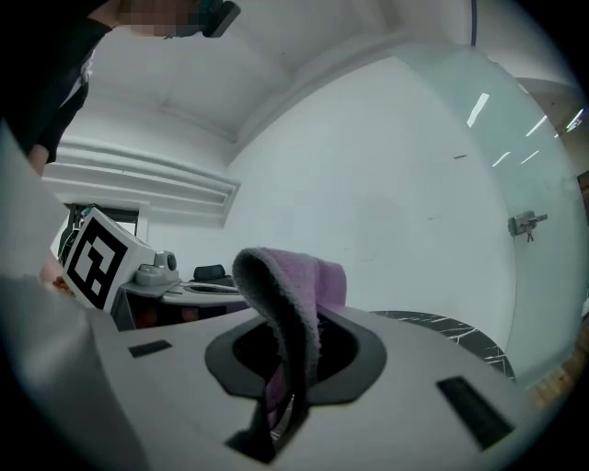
1. Which is the closer of the two, the point at (212, 219) or the point at (424, 214)?
The point at (424, 214) is closer.
2. Which is the closer of the two, the point at (362, 186) or the point at (198, 207)?
The point at (362, 186) is closer.
3. Which is the closer of the two, the point at (352, 220) or the point at (219, 197)?
The point at (352, 220) is closer.
4. what is distance of the point at (226, 148) to the camera
Depth: 1.88 m.
5. Calculate the distance from the point at (352, 220) to the point at (226, 148).
Looks like 2.24 m.
6. How much distance lies between the point at (198, 207) and the point at (212, 219), point to point?
My estimate is 0.23 m.
